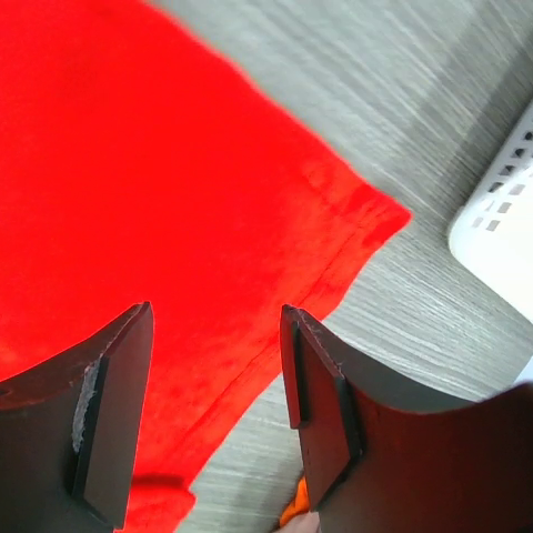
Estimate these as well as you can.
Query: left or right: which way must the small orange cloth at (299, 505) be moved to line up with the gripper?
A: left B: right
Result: A: left
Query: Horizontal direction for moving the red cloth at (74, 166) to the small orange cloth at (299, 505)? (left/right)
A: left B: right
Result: B: right
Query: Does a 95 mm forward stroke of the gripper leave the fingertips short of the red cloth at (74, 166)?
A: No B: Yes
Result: A: No
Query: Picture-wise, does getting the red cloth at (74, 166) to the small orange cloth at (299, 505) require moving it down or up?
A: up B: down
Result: B: down
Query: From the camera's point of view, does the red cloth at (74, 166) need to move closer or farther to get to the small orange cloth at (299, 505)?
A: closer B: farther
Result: B: farther
